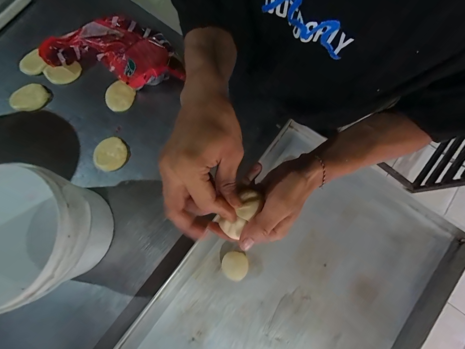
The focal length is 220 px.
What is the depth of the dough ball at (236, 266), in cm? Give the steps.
Edge pixels: (234, 250), (234, 281)
Real span ≈ 6.4 cm
Span in pixels = 281 - 250 = 31 px
Depth = focal length · real span / span in pixels = 220 · 6.4 / 31 = 45.4 cm
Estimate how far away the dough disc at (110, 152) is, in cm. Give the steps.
Edge pixels: (93, 154), (129, 154)
Real span ≈ 8.5 cm
Span in pixels = 129 - 93 = 36 px
Depth = focal length · real span / span in pixels = 220 · 8.5 / 36 = 51.9 cm
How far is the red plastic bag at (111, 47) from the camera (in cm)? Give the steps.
Edge pixels: (44, 40), (185, 79)
Real span ≈ 35.7 cm
Span in pixels = √((185 - 44)² + (79 - 40)²) = 146 px
Depth = focal length · real span / span in pixels = 220 · 35.7 / 146 = 53.8 cm
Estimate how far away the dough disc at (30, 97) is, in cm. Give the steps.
Edge pixels: (9, 104), (50, 91)
Real span ≈ 10.6 cm
Span in pixels = √((50 - 9)² + (104 - 91)²) = 43 px
Depth = focal length · real span / span in pixels = 220 · 10.6 / 43 = 54.2 cm
